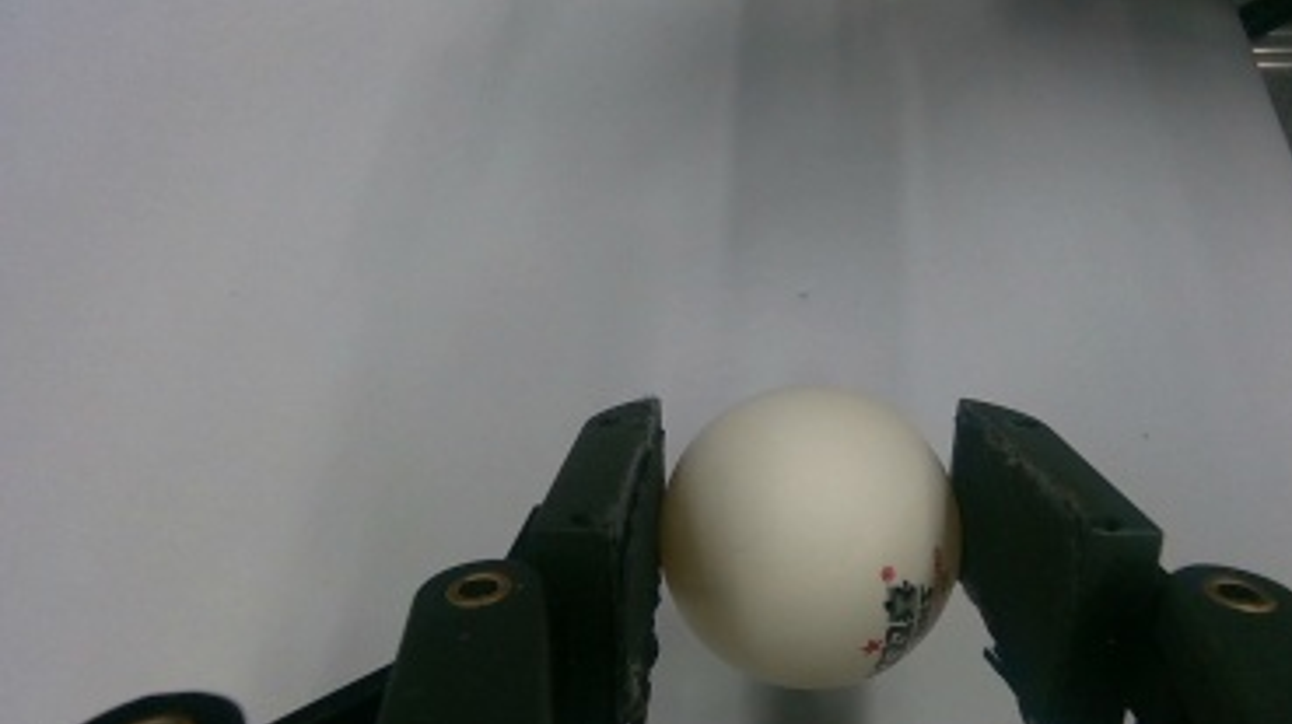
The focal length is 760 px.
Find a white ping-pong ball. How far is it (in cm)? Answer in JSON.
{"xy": [810, 512], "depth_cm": 7.5}
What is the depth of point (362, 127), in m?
0.208
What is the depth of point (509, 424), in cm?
16.6
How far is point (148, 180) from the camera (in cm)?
20.2
